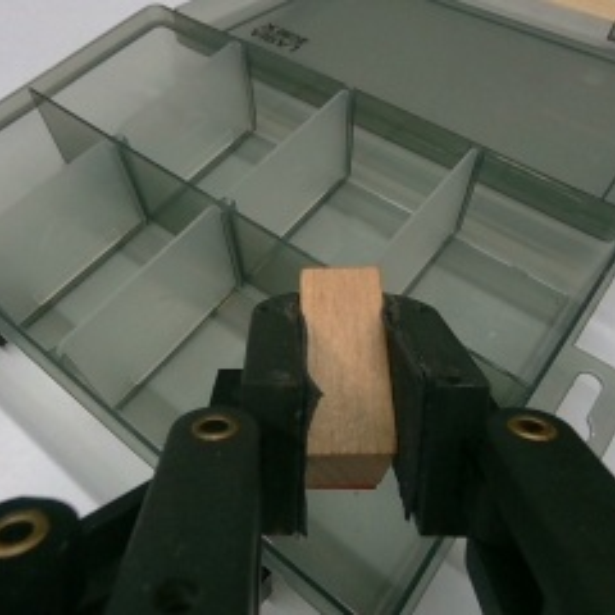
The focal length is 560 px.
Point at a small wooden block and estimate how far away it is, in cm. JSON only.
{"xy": [349, 434], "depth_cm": 7.7}
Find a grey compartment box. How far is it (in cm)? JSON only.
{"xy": [421, 139], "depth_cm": 18.2}
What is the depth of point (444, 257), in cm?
19.6
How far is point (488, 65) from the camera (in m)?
0.250
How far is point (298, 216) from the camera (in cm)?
20.7
